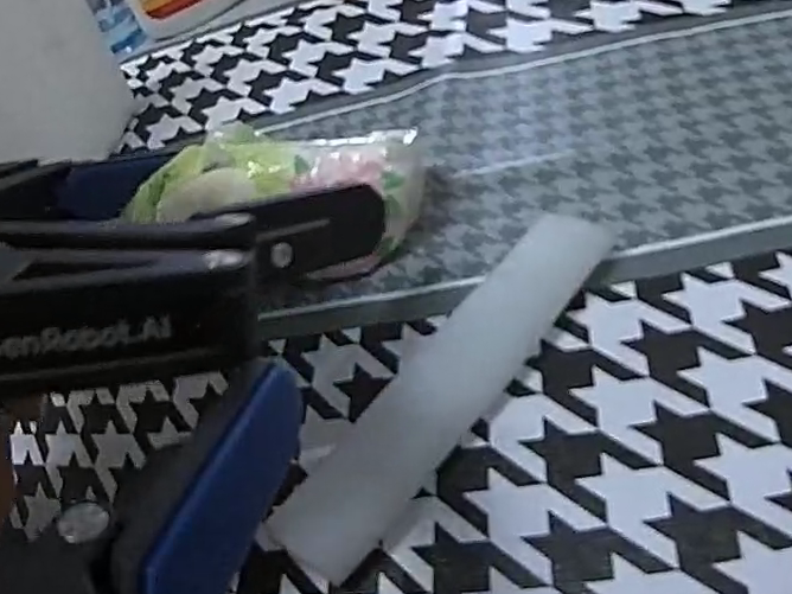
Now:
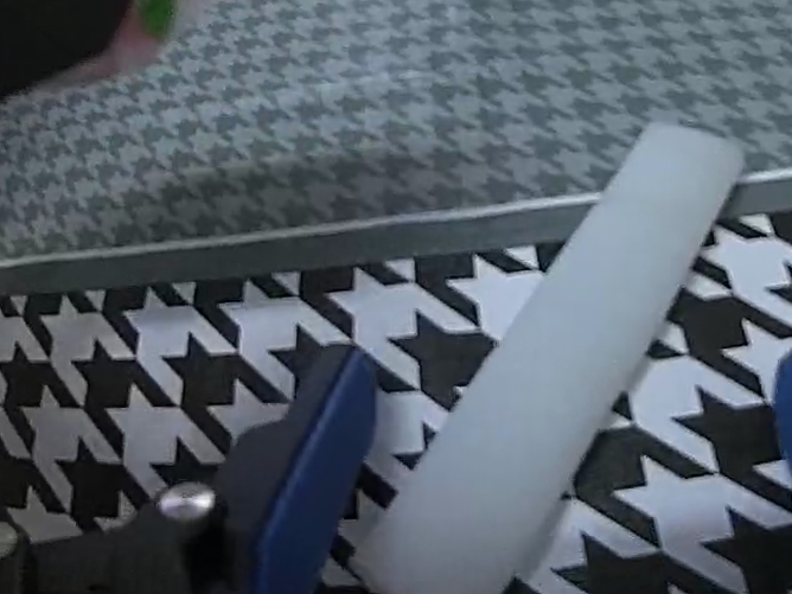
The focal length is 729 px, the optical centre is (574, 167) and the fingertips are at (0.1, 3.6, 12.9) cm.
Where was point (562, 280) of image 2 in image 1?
[442, 342]
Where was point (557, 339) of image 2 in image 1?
[434, 384]
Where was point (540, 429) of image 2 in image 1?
[412, 448]
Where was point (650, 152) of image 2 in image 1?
[530, 242]
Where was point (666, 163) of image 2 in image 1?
[542, 249]
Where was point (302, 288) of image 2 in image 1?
[286, 350]
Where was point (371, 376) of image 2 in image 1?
[302, 409]
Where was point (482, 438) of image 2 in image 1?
[364, 456]
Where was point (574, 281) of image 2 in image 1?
[451, 342]
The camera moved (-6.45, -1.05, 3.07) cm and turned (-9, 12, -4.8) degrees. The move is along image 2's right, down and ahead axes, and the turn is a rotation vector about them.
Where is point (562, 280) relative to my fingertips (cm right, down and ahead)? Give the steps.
In image 1: (442, 342)
Lens distortion: small
With the camera's turn undone = (442, 342) rotated by (9, -12, 4.8) degrees = (271, 213)
Shift in x = 271 - 562 = -291 px
Pixels from centre = 271 - 574 = -303 px
Depth = (focal length * move right - pixels from centre * move ahead) / shift = (729 * (-6.45) - (-303) * 3.07) / (-291) = (-4702.05 - (-930.21)) / (-291) = -3771.84 / (-291) = 13.0 cm
Right of the camera = (x - centre x) * depth / focal length = (562 - 574) * 13.0 / 729 = -0.2 cm
Down from the camera = (y - centre y) * depth / focal length = (280 - 167) * 13.0 / 729 = 2.0 cm
Offset = (right, down, depth) - fingertips = (-0.2, 2.0, 13.0) - (0.1, 3.6, 12.9) = (-0.3, -1.6, 0.1) cm
If I closed now, would that point be between the fingertips? maybe
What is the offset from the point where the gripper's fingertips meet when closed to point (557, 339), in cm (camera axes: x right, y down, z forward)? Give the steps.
In image 1: (434, 384)
Lens distortion: small
With the camera's turn undone = (434, 384) rotated by (9, -12, 4.8) degrees = (260, 255)
Shift in x = 260 - 557 = -297 px
Pixels from centre = 260 - 574 = -314 px
Depth = (focal length * move right - pixels from centre * move ahead) / shift = (729 * (-6.45) - (-314) * 3.07) / (-297) = (-4702.05 - (-963.98)) / (-297) = -3738.07 / (-297) = 12.6 cm
Right of the camera = (x - centre x) * depth / focal length = (557 - 574) * 12.6 / 729 = -0.3 cm
Down from the camera = (y - centre y) * depth / focal length = (339 - 167) * 12.6 / 729 = 3.0 cm
Offset = (right, down, depth) - fingertips = (-0.3, 3.0, 12.6) - (0.1, 3.6, 12.9) = (-0.4, -0.6, -0.3) cm
If I closed now, would that point be between the fingertips? yes
